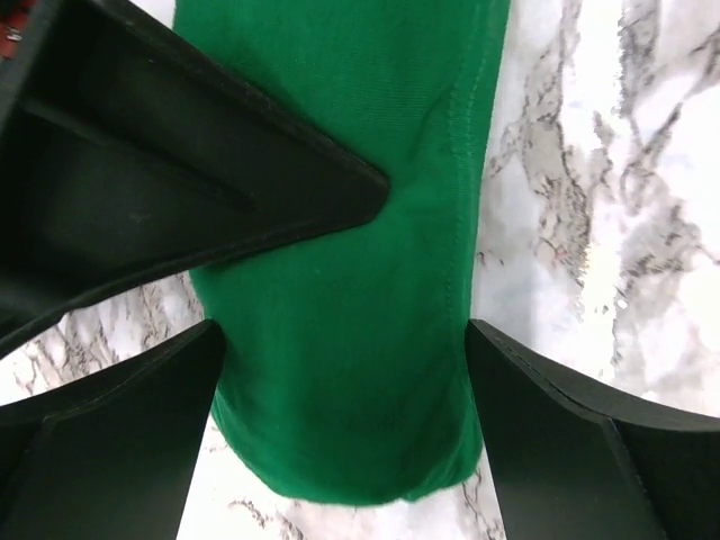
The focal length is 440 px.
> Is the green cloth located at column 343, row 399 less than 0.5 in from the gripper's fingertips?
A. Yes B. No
B
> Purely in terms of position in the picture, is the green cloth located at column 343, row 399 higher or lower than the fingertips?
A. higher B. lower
B
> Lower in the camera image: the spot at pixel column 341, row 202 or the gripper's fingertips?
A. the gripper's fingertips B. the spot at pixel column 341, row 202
A
